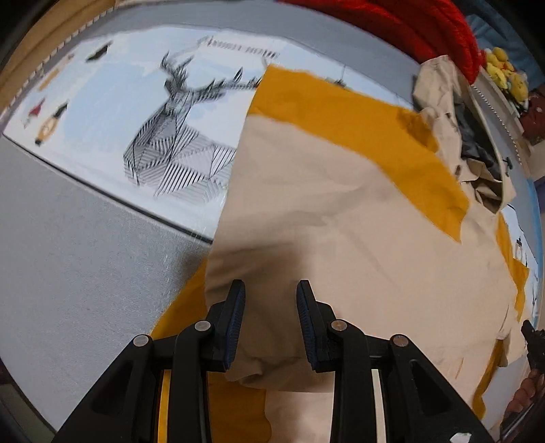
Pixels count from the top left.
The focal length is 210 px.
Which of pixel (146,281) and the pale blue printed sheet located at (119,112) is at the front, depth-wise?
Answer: pixel (146,281)
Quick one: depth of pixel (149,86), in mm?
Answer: 175
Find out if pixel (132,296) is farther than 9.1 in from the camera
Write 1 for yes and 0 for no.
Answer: 0
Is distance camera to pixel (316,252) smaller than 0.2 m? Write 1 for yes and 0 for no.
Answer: 1
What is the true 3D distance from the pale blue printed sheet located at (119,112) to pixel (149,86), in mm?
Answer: 49
